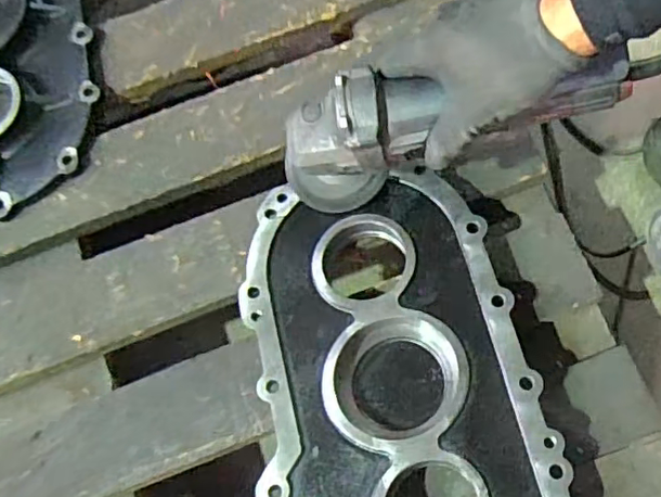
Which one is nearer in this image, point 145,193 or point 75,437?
point 75,437

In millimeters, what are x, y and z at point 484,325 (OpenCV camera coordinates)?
(126, 62, 496)

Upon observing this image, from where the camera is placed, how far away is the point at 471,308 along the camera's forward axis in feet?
1.658

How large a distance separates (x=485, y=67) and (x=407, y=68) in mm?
66

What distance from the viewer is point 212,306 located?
609 millimetres

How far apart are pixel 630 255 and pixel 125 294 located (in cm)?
51.4

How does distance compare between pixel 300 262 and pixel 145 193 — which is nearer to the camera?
pixel 300 262

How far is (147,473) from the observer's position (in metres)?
0.553

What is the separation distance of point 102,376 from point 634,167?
1.993ft

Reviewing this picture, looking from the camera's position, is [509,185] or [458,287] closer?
[458,287]

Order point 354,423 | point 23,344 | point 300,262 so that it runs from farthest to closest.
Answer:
point 23,344 > point 300,262 > point 354,423

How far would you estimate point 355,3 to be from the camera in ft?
2.255

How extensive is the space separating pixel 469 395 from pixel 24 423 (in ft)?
1.312

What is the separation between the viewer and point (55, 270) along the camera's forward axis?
25.54 inches

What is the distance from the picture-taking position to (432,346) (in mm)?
518

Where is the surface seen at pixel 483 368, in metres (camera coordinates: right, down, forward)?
(0.122, 0.095, 0.481)

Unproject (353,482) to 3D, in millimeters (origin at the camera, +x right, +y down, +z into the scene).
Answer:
(19, 180, 476)

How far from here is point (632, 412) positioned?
47.9cm

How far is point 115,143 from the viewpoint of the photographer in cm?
67.3

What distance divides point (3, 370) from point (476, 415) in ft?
1.396

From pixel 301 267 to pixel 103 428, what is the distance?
222 mm

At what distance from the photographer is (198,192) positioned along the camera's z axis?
668mm

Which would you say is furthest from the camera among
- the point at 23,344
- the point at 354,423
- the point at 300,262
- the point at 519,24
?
the point at 23,344
